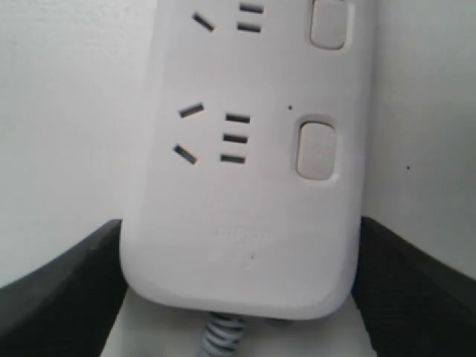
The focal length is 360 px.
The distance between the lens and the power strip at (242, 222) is 4.0in.
